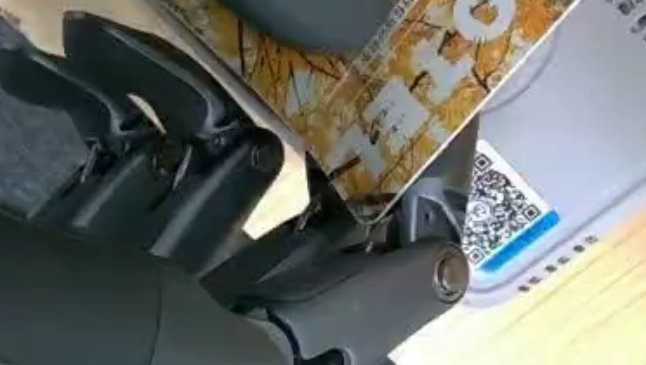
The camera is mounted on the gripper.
**what is distance of point (565, 119) to the camera
Roughly is fine. Answer in a sentence.**
Point (565, 119) sits 0.15 m from the camera.

**Find the distance between point (426, 362) and the camera. Roughly is fine. Answer in a sentence.**
Relative to the camera, point (426, 362) sits at a depth of 0.20 m.

**For this image, is point (556, 296) less than 0.4 m away from the camera?**
Yes

**Which is at less depth: point (580, 159) or point (626, 332)? Answer in a sentence.**
Comparing point (580, 159) and point (626, 332), the smaller distance from the camera belongs to point (580, 159).

